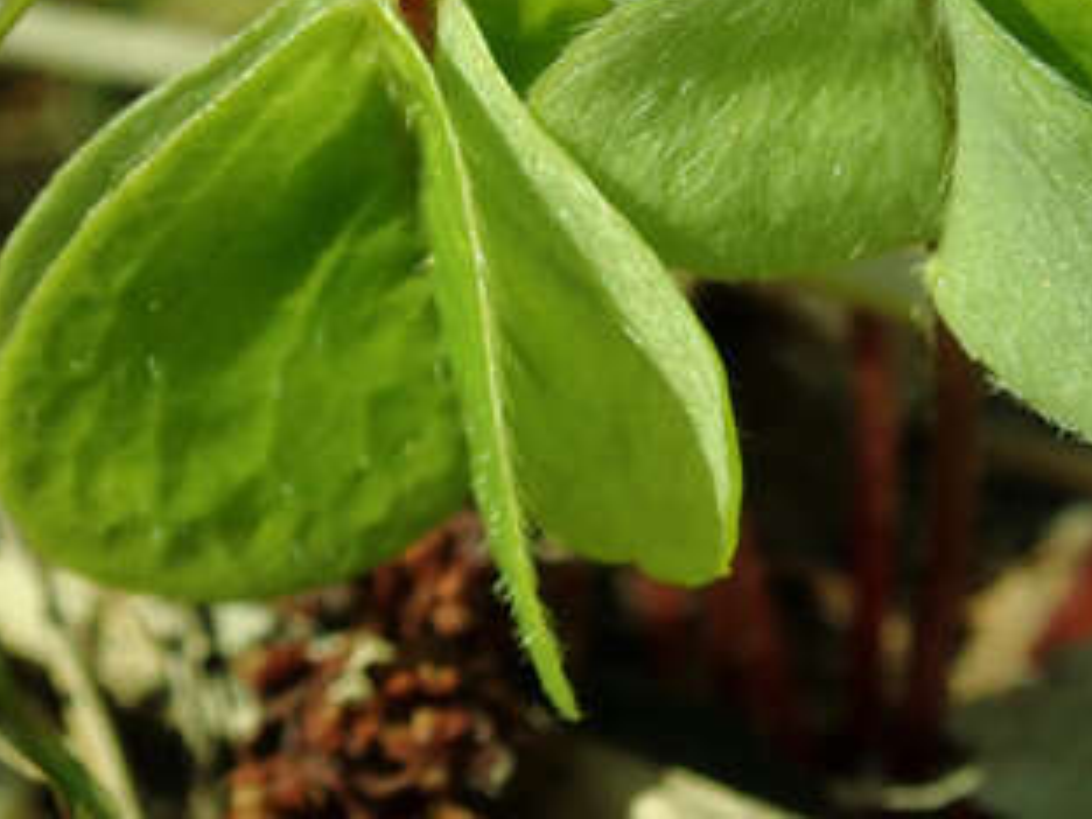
Query: How far is the reddish-brown stem at (943,558) from me, looking through this camera?
Result: From the viewpoint of this photo, the reddish-brown stem at (943,558) is 0.069 m away.
Query: Work out how long the green leaflet at (565,351) is.
Result: At full length, the green leaflet at (565,351) measures close to 0.011 m.
